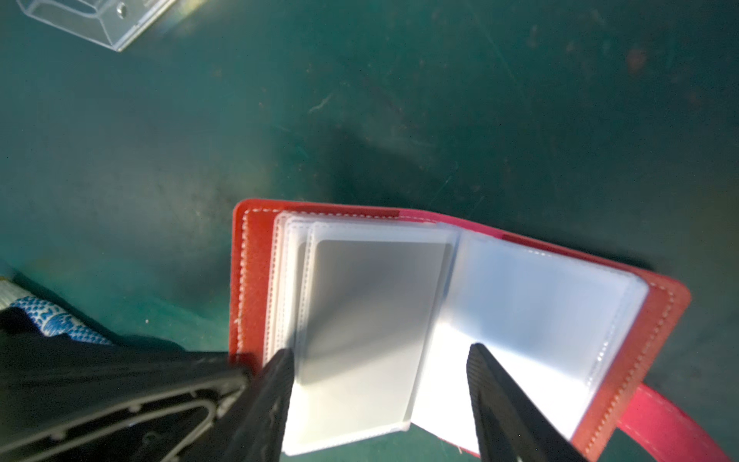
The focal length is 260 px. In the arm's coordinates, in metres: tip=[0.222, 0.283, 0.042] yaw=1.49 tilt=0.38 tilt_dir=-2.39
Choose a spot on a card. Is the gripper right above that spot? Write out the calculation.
Card: pixel (375, 304)
Where the gripper would land: (385, 360)
Gap right in the image ≈ -0.004 m
Gap up in the image ≈ 0.023 m
Image right, in the arm's axes = (cos(yaw), sin(yaw)) = (cos(1.49), sin(1.49)) = (0.081, 0.997)
Image up, in the arm's axes = (-sin(yaw), cos(yaw)) = (-0.997, 0.081)
Move = gap right × image right + gap up × image up = -0.004 × (0.081, 0.997) + 0.023 × (-0.997, 0.081) = (-0.023, -0.002) m
New position = tip + move = (0.222, 0.283) + (-0.023, -0.002) = (0.199, 0.281) m
Length of the move = √((-0.023)² + (-0.002)²) = 0.023 m
Lined up (within 0.02 m)? 0.023 ≥ 0.02, so no
